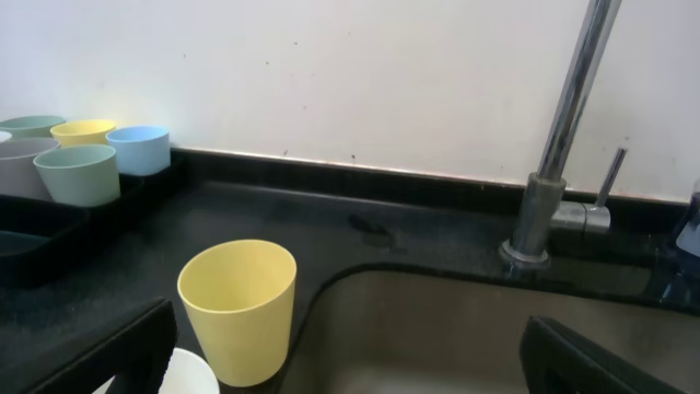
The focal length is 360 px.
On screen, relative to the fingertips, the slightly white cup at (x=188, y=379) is lower.
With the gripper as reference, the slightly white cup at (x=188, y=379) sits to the left.
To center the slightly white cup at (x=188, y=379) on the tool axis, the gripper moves 12 centimeters left and 16 centimeters down.
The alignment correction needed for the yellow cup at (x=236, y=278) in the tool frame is 9 centimeters left and 11 centimeters down.
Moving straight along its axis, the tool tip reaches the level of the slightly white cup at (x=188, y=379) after 9 centimeters.
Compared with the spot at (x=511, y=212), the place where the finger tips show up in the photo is lower.
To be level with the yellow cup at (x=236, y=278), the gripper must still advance 14 centimeters.
